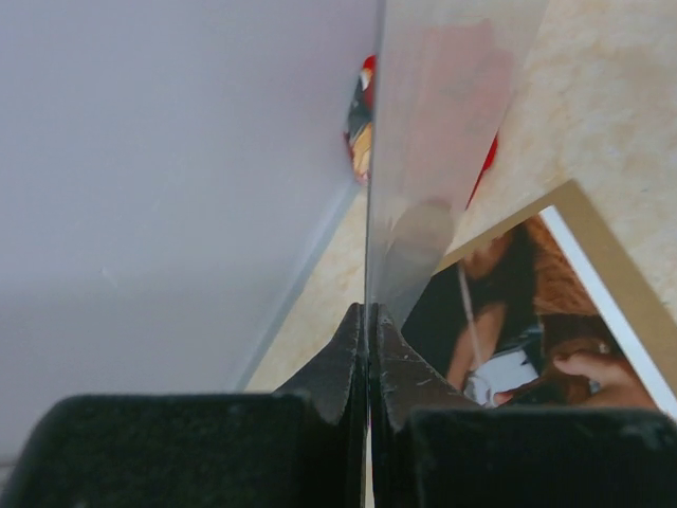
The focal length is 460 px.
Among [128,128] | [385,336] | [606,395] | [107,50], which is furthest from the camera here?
[128,128]

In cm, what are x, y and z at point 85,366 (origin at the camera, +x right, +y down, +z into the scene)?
(-30.6, 13.7, 57.3)

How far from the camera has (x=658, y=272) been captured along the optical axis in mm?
410

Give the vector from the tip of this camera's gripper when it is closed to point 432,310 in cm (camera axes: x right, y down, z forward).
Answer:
(10.3, 4.9, 39.5)

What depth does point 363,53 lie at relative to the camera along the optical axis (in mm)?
625

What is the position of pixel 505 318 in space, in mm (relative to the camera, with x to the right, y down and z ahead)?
(182, 70, 487)

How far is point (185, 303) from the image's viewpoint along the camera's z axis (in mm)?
622

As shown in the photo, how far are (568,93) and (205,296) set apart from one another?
0.53m

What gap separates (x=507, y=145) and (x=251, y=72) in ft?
1.05

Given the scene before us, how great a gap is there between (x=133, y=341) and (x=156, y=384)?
0.275 ft

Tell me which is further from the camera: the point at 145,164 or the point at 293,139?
the point at 293,139

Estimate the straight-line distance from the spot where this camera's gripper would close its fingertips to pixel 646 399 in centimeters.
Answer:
37.2

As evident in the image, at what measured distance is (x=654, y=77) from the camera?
0.46 m

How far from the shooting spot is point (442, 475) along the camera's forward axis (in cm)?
3.1

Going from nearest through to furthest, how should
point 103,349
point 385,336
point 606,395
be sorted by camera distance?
1. point 385,336
2. point 606,395
3. point 103,349

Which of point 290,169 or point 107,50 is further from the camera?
point 290,169

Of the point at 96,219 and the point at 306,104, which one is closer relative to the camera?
the point at 96,219

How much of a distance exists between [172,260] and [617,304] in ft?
1.66

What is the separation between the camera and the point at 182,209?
564 millimetres

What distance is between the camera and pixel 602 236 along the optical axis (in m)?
0.45

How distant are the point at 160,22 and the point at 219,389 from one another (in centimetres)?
50.6

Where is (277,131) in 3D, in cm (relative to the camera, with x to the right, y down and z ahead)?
(-7.8, -15.8, 59.8)

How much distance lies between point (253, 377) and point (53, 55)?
478 millimetres

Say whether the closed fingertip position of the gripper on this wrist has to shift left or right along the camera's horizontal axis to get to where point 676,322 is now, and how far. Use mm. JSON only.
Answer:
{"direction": "right", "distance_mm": 296}

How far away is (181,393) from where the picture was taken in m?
0.68

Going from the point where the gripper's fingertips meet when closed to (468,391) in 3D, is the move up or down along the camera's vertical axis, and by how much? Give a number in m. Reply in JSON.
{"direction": "down", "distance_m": 0.130}

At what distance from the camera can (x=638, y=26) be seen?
1.598 feet
